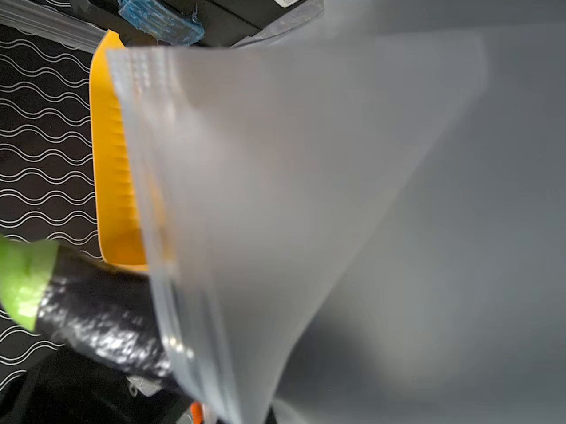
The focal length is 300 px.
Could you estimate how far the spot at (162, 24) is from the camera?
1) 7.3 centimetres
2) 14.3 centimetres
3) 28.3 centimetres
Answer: 3)
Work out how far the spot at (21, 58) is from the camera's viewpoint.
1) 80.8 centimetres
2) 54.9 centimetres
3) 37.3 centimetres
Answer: 2)
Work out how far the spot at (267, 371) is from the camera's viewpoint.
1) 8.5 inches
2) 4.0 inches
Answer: 2)
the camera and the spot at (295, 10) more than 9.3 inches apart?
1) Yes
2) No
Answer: 1)
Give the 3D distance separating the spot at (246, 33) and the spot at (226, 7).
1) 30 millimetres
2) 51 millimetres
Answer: 2)
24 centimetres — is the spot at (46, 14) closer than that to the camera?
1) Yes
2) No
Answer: 2)
